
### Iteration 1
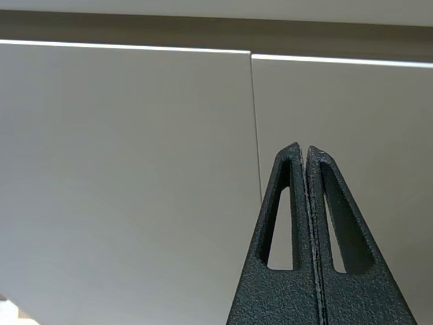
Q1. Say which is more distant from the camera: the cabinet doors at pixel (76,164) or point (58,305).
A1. Point (58,305).

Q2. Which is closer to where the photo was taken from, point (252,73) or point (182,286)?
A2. Point (252,73).

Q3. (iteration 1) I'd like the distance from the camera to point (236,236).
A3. 431 millimeters.

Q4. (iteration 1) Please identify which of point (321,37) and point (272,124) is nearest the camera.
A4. Point (321,37).


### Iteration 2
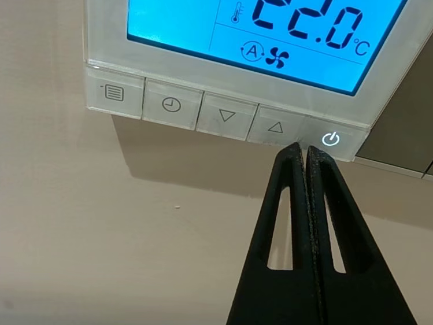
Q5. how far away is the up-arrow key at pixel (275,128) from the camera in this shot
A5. 117 millimeters.

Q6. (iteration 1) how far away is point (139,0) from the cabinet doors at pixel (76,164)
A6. 192 millimeters.


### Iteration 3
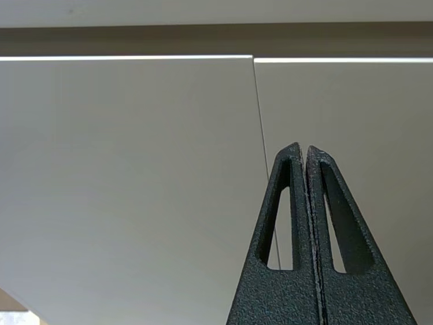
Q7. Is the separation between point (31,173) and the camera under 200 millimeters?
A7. No.

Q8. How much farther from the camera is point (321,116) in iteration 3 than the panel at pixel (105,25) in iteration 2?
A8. 187 millimeters.

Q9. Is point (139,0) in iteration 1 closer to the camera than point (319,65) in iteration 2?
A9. No.

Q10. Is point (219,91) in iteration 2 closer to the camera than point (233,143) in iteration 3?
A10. Yes.

